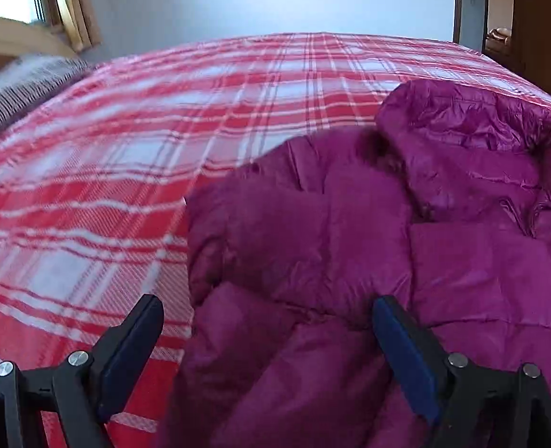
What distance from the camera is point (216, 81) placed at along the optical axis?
1.543ft

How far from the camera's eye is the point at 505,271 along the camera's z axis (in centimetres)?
12.1

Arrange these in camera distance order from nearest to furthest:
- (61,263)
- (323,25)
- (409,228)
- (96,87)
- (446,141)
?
(409,228)
(61,263)
(446,141)
(96,87)
(323,25)

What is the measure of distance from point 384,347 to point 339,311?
0.101 feet

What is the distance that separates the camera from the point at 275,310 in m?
0.126

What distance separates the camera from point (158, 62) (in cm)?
74.5

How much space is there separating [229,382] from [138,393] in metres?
0.060

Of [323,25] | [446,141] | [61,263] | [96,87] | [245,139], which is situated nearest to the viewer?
[61,263]

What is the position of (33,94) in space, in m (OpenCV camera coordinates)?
(-0.795, -0.424, 0.650)

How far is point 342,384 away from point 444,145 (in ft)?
0.737

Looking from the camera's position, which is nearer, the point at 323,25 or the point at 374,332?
the point at 374,332

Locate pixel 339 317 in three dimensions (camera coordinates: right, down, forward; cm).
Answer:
(2.9, 4.2, 12.5)

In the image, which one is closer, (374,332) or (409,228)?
(374,332)

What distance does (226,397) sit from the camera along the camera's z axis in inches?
3.91

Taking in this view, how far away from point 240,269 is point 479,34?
13.883ft

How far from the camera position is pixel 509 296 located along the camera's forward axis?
11.0 cm

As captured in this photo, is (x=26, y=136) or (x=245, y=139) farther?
(x=26, y=136)

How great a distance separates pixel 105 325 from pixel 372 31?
6.928 feet

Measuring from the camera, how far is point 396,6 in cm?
144.0

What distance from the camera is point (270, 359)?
0.111 metres

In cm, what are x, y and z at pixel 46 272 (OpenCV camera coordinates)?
(-17.8, 3.9, 17.6)

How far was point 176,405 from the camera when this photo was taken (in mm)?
97

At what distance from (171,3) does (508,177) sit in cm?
211.5
